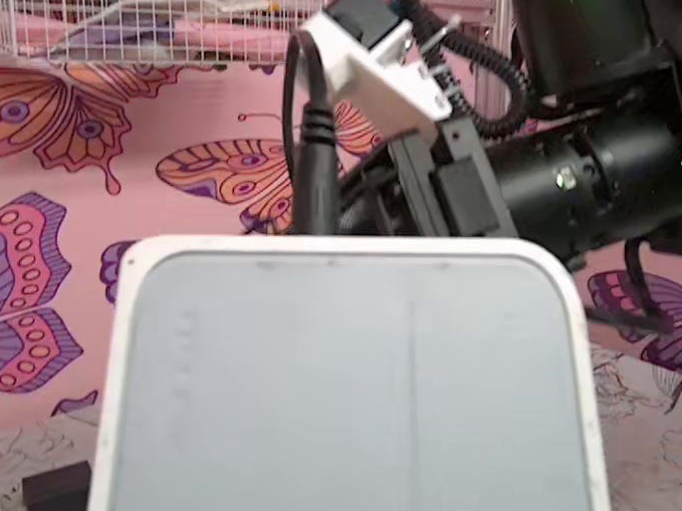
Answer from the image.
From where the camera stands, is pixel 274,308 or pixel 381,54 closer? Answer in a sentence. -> Pixel 274,308 is closer.
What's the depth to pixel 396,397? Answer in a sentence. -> The depth is 9.7 cm.
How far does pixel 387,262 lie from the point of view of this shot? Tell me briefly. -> About 10.3 cm from the camera.
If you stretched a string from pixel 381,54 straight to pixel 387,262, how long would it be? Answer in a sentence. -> My estimate is 20.5 cm.
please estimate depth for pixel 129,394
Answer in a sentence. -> It's about 9.5 cm away.
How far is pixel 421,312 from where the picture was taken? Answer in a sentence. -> It's about 10.1 cm away.
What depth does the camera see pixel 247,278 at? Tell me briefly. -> Around 10.1 cm.
